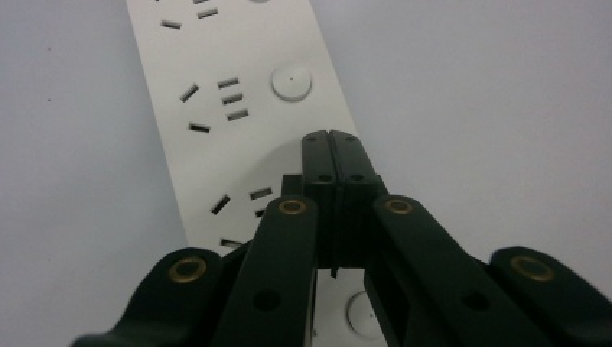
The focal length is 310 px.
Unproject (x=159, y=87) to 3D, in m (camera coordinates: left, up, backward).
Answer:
(0.055, 0.032, -0.117)

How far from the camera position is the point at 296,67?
0.12 m

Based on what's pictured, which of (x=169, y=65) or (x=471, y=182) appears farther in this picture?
(x=471, y=182)

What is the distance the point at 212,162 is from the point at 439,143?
4.01 inches

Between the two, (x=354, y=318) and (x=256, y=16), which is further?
(x=256, y=16)

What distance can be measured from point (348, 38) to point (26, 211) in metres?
0.17

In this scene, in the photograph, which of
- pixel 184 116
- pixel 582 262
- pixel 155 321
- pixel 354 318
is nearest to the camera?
pixel 155 321

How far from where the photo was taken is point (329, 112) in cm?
11.6

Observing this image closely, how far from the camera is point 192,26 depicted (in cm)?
12.1

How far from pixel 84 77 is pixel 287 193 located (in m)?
0.13

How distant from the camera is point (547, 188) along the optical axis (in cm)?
14.3

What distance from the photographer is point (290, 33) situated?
121mm

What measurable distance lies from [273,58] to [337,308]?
0.09 meters

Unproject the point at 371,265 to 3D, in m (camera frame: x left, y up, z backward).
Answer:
(-0.017, -0.023, -0.080)

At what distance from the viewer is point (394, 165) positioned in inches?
5.68

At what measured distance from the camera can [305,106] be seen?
0.383 feet

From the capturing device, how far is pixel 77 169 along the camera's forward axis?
14.0 cm

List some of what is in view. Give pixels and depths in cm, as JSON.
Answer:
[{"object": "strip", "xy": [217, 93], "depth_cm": 11.7}, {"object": "round button", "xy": [290, 81], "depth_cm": 11.7}]
